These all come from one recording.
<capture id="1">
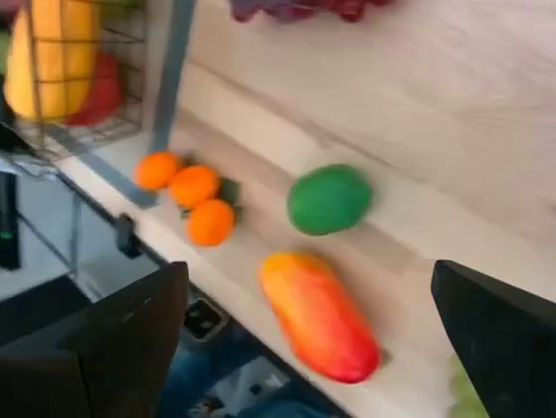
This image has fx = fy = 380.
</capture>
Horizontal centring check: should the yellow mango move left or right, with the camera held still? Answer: right
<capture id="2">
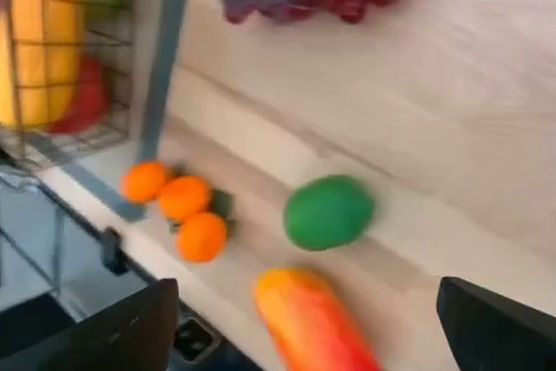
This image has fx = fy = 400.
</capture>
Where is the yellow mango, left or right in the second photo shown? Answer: left
